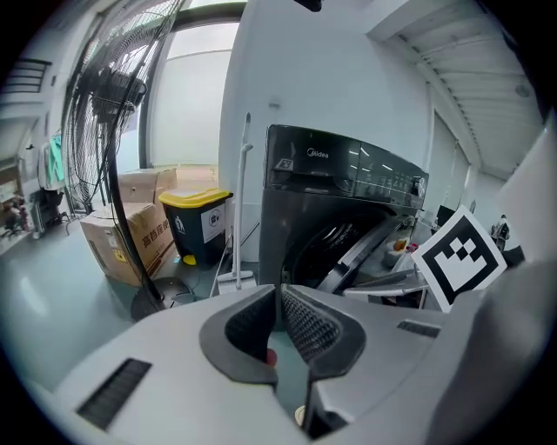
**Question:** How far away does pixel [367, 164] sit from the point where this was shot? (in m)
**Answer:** about 0.265 metres

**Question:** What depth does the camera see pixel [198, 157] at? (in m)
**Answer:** about 1.157 metres

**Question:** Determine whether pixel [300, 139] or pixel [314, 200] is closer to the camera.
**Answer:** pixel [300, 139]

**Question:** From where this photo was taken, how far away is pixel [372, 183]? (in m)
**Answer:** about 0.283 metres

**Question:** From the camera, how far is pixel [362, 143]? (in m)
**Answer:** about 0.248 metres

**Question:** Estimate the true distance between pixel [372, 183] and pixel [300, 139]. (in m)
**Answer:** about 0.210 metres

